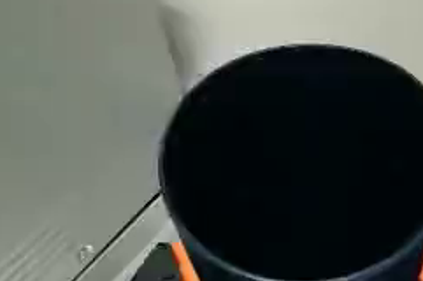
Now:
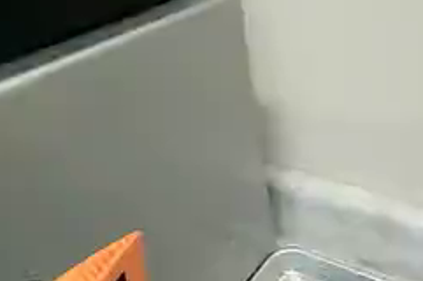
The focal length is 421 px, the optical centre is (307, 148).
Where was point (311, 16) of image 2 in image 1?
out of view
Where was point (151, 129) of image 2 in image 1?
[28, 5]
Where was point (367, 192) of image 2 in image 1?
hidden
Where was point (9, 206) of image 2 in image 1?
out of view
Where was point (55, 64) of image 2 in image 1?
out of view
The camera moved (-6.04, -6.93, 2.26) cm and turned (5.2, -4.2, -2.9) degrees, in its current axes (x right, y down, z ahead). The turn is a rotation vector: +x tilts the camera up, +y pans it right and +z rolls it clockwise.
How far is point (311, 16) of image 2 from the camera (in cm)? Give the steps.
Same point in image 1: out of view, so can't triangulate
Depth ≈ 40.1 cm
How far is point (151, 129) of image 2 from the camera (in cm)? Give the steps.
Same point in image 1: (28, 5)
Lens distortion: small
With the camera's turn undone = (28, 5) rotated by (-5.2, 4.2, 2.9) degrees = (83, 39)
Shift in y = 39 − 129 = -90 px
Pixels from centre = 39 − 148 = -109 px
Depth = (focal length × move down − pixels from centre × move ahead) ÷ shift = (421 × (-6.93) − (-109) × 2.26) ÷ (-90) = (-2917.53 − (-246.34)) ÷ (-90) = -2671.19 ÷ (-90) = 29.7 cm
